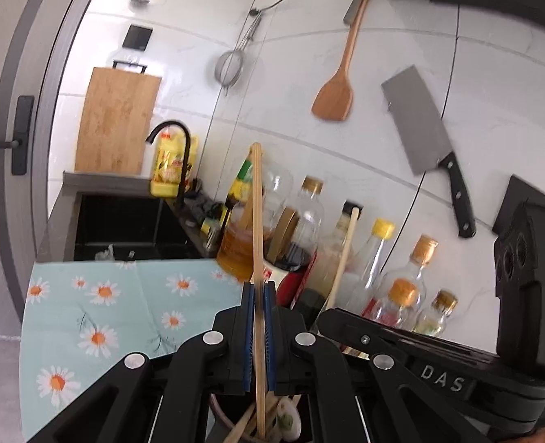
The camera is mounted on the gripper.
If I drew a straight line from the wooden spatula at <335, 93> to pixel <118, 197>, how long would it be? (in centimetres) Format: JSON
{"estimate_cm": 73.2}
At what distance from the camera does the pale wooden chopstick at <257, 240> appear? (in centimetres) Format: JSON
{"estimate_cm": 13.0}
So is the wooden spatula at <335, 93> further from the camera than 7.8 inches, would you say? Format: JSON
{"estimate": true}
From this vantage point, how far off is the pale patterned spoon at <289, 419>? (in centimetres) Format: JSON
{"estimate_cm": 12.3}
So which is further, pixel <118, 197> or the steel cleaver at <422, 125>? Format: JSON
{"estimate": "pixel <118, 197>"}
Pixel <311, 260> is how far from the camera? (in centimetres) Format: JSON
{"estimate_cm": 44.3}
